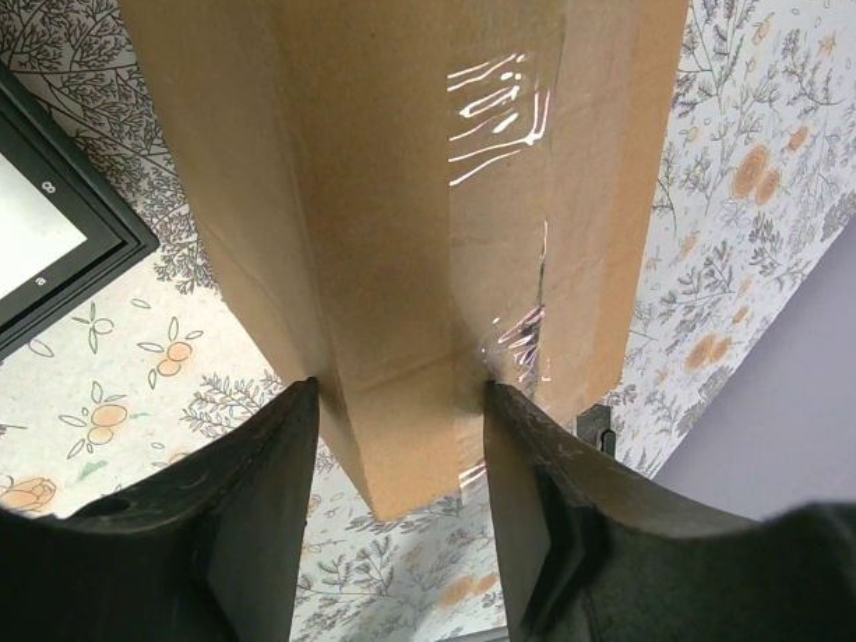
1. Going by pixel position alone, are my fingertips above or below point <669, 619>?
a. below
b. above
b
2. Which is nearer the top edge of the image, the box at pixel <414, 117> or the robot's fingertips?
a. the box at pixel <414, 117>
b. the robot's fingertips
a
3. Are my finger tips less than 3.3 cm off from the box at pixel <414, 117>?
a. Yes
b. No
b
